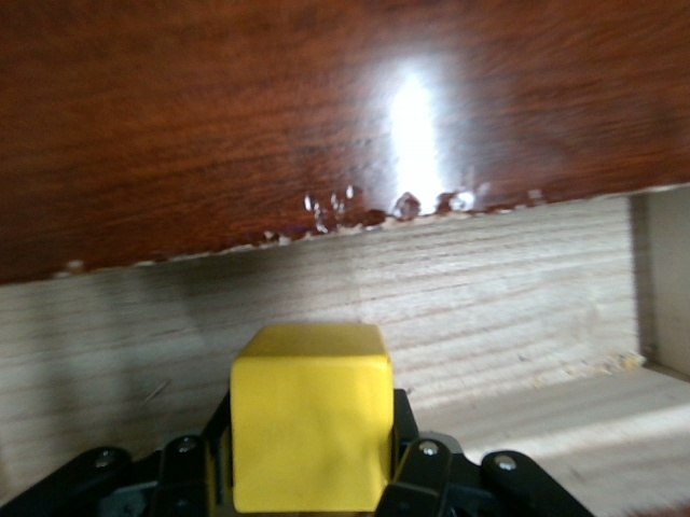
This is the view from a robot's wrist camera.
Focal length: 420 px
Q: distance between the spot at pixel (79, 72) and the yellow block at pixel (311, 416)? About 107 mm.
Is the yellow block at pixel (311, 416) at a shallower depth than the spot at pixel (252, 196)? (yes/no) No.
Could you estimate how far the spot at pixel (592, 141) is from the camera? About 100 mm.
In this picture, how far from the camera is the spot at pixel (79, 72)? About 90 mm.
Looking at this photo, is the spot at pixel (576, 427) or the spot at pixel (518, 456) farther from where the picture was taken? The spot at pixel (576, 427).
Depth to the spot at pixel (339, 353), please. About 132 mm.
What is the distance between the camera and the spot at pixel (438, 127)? About 97 mm.
